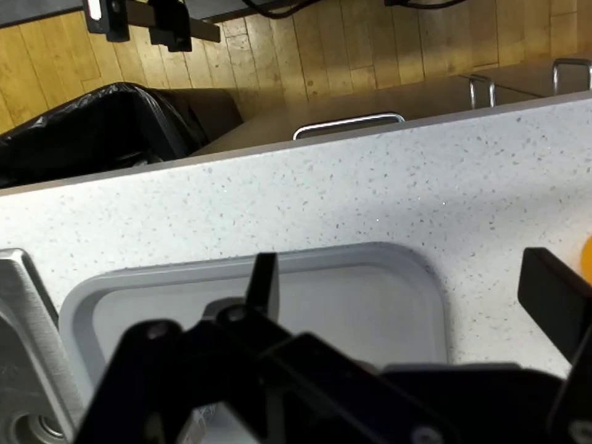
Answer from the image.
Give me the range from the camera to pixel (342, 53). Give it in millimeters. Digits only.
Answer: 1119
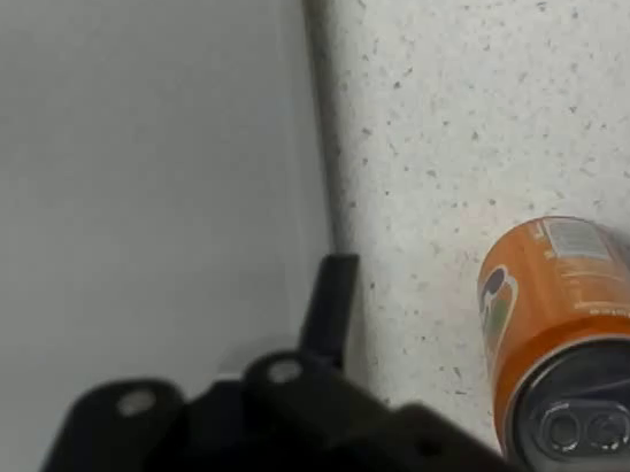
Give me the range from the camera to the can at (561, 289). Give it in millimeters. Digits only.
Answer: 234
